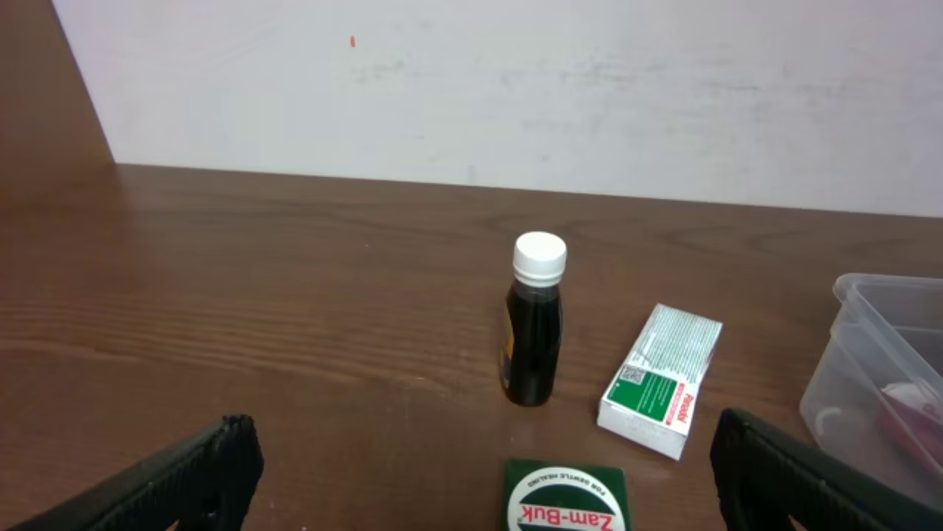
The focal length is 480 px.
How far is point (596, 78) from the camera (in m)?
0.533
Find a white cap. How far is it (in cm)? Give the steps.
Position in the image: (538, 248)
Edge pixels: (536, 286), (543, 232)
Apparent size = sqrt((543 - 536)^2 + (286 - 232)^2) = 54 px
Physical size: about 3.2 cm
Distance from the camera = focal length * physical size / apparent size = 480 * 3.2 / 54 = 28.4 cm
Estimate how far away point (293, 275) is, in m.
0.439
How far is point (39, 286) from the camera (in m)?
0.413
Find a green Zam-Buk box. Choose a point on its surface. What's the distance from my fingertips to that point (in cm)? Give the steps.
Where the fingertips would meet: at (470, 436), depth: about 9.5 cm
Green Zam-Buk box: at (562, 496), depth: about 23.6 cm
Forward = object depth - fingertip depth = 23.6 - 9.5 = 14.1 cm
Right of the fingertips: about 4.4 cm
Down from the fingertips: about 8.0 cm
Straight-line distance = sqrt(forward^2 + right^2 + down^2) = sqrt(14.1^2 + 4.4^2 + 8.0^2) = 16.8 cm
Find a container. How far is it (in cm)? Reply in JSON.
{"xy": [873, 400], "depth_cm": 24.9}
